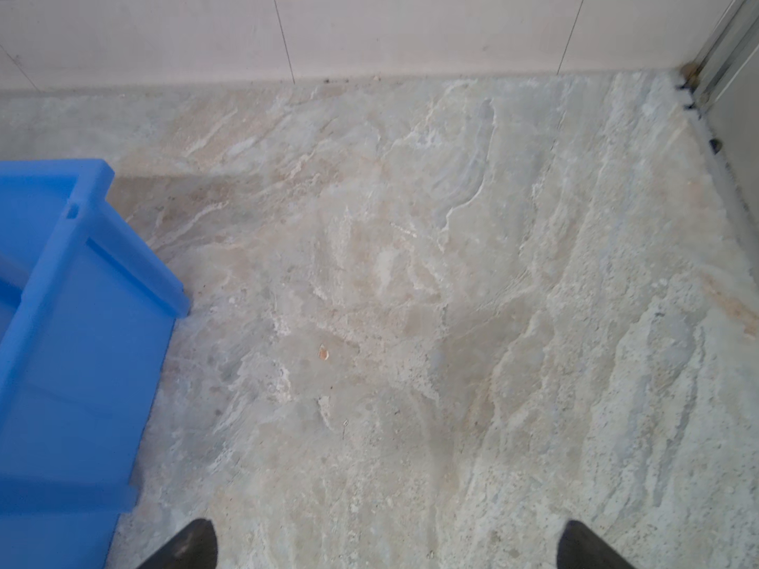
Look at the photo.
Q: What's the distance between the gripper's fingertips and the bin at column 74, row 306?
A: 21.7 cm
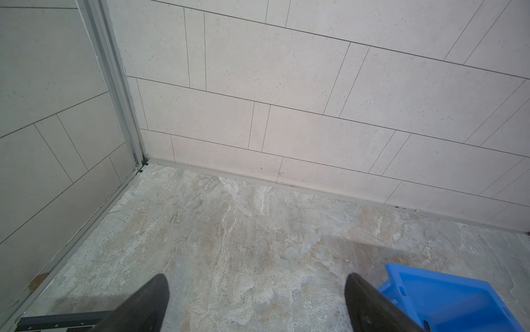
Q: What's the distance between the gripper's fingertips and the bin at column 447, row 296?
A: 35.5 cm
